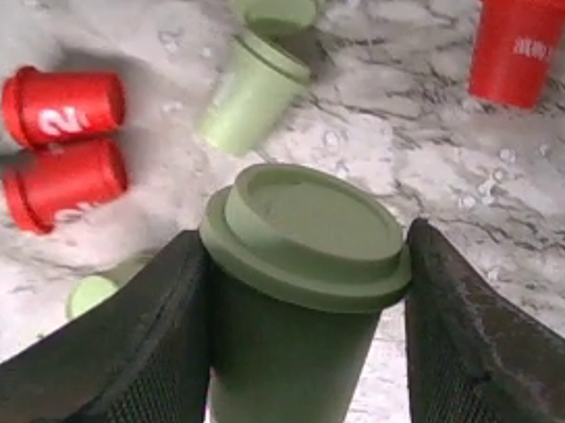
Estimate how far from the lens the spot at pixel (464, 326) is. Report lengths in millimeters. Tell me briefly. Answer: About 97 millimeters.
Distance of the spot at pixel (300, 218) from camera < 50 millimeters? Answer: no
Is the spot at pixel (102, 417) farther from the camera than the spot at pixel (244, 3)? Answer: no
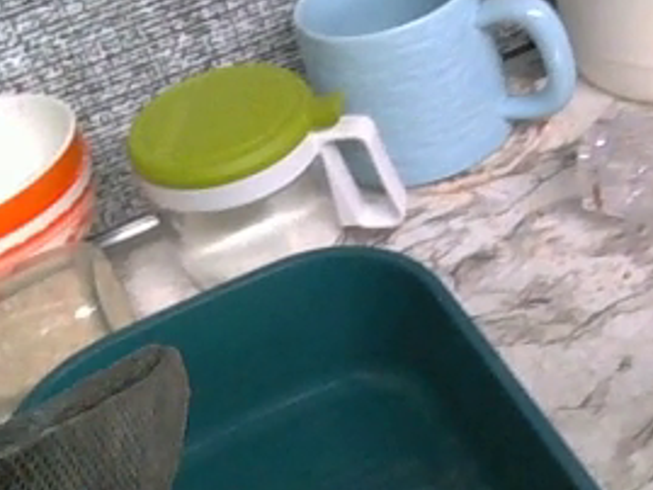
Estimate how far from the lens the spot at pixel (608, 100) is. Report lengths in millimeters. Tell me briefly. Answer: About 501 millimeters.
Distance of the spot at pixel (326, 348) from camera < 200 millimeters? Answer: no
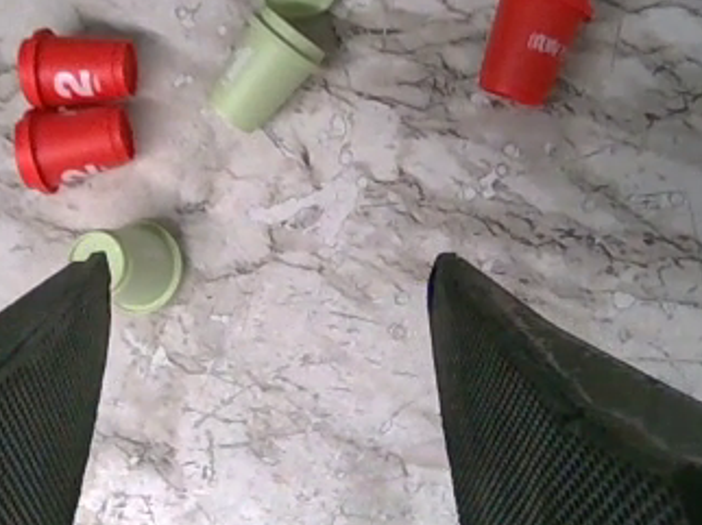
Estimate how far from the lens the spot at pixel (515, 234) is. Report lengths in millimeters. Tell me briefly. Answer: About 318 millimeters.
Distance of the spot at pixel (77, 277) from camera < 260 millimeters? Answer: yes
